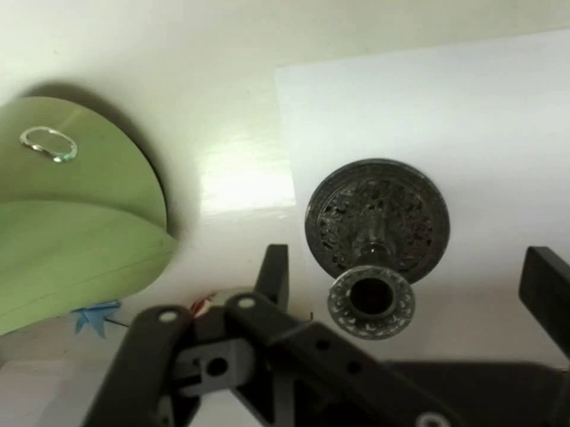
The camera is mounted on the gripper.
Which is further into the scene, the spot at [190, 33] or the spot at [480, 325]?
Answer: The spot at [480, 325].
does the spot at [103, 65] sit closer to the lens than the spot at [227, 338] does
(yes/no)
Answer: No.
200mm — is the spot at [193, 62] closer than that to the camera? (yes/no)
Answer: No.
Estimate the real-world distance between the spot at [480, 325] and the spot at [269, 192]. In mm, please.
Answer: 179mm.
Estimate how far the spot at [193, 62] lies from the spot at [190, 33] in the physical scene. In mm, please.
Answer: 16mm.
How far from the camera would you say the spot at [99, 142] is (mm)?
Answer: 264mm.
